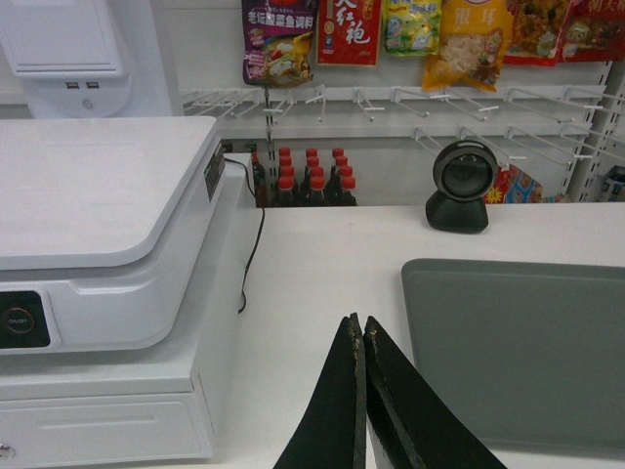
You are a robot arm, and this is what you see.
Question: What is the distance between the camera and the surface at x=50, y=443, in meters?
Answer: 0.276 meters.

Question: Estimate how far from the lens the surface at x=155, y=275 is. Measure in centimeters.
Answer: 23.9 centimeters.

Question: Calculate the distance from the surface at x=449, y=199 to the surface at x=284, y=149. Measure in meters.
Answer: 0.540 meters.

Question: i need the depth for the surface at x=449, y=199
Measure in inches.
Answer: 23.8 inches.

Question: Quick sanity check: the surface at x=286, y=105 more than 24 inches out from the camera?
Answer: Yes.

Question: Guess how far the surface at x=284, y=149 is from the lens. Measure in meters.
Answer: 1.023 meters.

